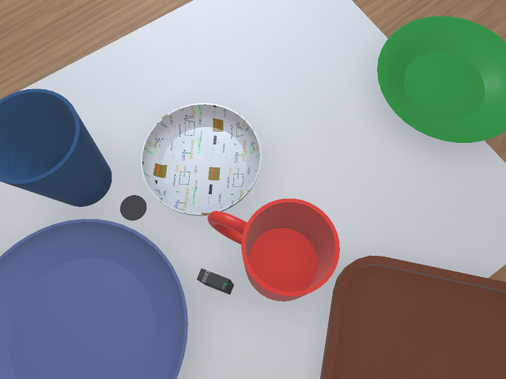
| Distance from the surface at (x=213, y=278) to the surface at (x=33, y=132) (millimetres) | 205 |
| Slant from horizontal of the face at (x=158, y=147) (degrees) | 47 |
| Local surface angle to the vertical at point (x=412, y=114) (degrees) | 61 |
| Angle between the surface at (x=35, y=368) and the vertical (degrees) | 90 |
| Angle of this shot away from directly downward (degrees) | 18 |
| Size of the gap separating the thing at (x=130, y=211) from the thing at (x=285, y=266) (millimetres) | 80 |
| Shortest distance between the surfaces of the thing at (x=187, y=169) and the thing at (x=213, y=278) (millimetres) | 52 |
